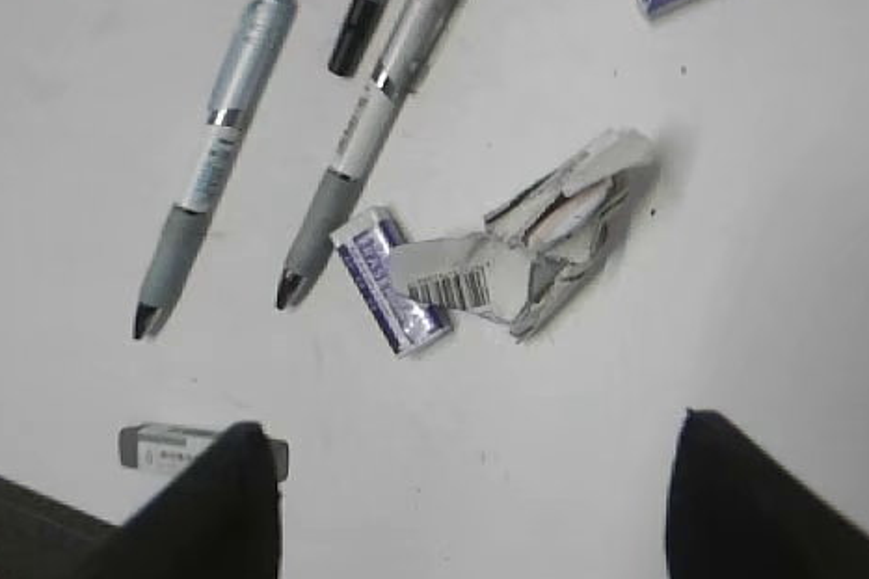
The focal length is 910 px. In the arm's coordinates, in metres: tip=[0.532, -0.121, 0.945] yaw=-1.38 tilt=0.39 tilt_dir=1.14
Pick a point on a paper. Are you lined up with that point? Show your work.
Paper: pixel (562, 229)
Going straight down, the gripper lands at: (643, 271)
Offset right in the image ≈ -0.024 m
Offset up in the image ≈ 0.014 m
Image right, in the arm's axes = (cos(yaw), sin(yaw)) = (cos(-1.38), sin(-1.38)) = (0.190, -0.982)
Image up, in the arm's axes = (-sin(yaw), cos(yaw)) = (0.982, 0.190)
Move = offset right * image right + offset up * image up = -0.024 * (0.190, -0.982) + 0.014 * (0.982, 0.190) = (0.009, 0.026) m
Goal = tip + move = (0.532, -0.121) + (0.009, 0.026) = (0.541, -0.095) m
Distance to move = sqrt(0.009^2 + 0.026^2) = 0.028 m
Lined up (within 0.02 m)? 0.028 >= 0.02, so no
